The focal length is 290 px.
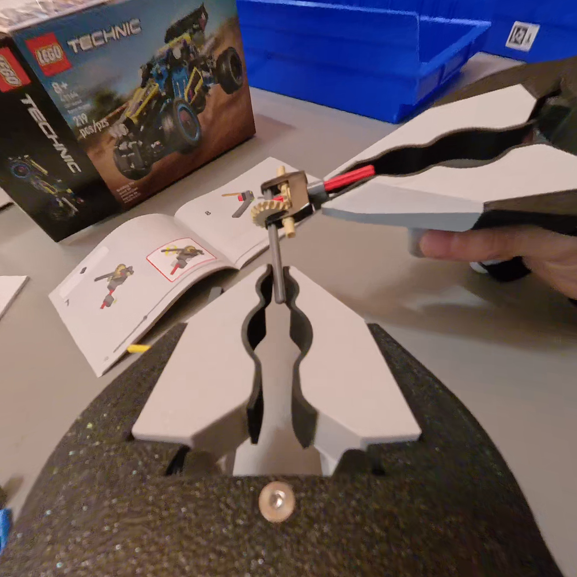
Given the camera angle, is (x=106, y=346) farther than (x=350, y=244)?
No

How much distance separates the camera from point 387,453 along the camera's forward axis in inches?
2.38

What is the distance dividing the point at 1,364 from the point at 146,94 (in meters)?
0.249

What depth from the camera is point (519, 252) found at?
146 millimetres

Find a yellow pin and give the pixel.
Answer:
(139, 347)

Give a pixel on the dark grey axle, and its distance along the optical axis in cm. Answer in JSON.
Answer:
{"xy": [276, 252], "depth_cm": 13.8}

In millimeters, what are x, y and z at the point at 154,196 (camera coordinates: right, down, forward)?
(-146, -97, 319)

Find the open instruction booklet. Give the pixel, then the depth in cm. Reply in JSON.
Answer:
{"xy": [141, 279], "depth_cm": 22.3}

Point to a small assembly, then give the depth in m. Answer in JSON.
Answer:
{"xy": [283, 197], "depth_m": 0.137}

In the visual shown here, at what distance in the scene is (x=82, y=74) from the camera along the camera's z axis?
0.745ft

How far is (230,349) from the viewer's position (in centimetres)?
8.5

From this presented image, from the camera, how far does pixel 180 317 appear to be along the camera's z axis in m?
0.221

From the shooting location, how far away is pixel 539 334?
0.641 feet

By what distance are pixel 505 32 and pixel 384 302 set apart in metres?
0.601

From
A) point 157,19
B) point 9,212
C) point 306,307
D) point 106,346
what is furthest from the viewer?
point 9,212

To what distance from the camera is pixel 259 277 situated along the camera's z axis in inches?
4.79

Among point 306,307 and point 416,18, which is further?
point 416,18

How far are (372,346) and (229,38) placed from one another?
13.42 inches

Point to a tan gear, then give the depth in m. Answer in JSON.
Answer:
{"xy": [266, 211], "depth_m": 0.136}

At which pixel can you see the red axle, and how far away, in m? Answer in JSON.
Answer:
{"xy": [348, 175], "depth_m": 0.136}

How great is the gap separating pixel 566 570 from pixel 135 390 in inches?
7.68

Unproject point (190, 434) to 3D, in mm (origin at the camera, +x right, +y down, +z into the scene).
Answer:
(-21, 32, 62)

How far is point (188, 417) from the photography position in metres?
0.066
